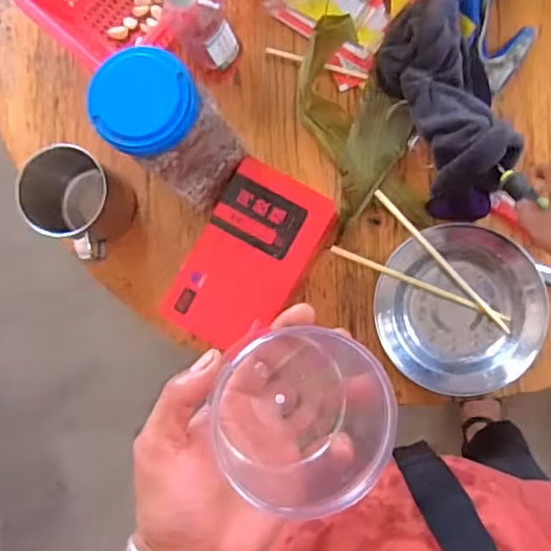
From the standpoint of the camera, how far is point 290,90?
73.2 cm

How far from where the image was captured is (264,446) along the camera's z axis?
13.87 inches

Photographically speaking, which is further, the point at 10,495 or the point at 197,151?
the point at 10,495

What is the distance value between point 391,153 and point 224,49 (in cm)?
22.9

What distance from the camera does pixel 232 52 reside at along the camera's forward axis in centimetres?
70.3

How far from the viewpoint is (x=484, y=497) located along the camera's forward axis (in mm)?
366

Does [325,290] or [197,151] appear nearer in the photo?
[197,151]

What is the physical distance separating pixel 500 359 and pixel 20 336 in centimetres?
122.0

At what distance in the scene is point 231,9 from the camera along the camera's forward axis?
0.755m

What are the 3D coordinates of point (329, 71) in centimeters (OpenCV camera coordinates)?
(7.0, -25.2, 71.9)

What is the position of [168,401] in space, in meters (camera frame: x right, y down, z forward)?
(-0.054, 0.065, 0.313)

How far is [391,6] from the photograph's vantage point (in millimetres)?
707

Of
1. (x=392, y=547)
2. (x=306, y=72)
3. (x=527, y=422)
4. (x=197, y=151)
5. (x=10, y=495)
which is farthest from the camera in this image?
(x=10, y=495)

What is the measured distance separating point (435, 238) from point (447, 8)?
264mm

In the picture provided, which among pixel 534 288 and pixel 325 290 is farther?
pixel 325 290

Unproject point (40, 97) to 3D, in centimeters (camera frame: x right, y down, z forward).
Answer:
(-29.8, -23.0, 78.6)

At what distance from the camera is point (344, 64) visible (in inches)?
28.10

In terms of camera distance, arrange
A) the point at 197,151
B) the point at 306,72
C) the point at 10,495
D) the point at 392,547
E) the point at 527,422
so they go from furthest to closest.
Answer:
the point at 10,495
the point at 527,422
the point at 306,72
the point at 197,151
the point at 392,547

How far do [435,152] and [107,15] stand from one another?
459 millimetres

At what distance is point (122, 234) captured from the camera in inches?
29.14

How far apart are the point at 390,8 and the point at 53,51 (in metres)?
0.436

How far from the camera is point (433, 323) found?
67.8cm

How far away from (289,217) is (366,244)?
116 mm
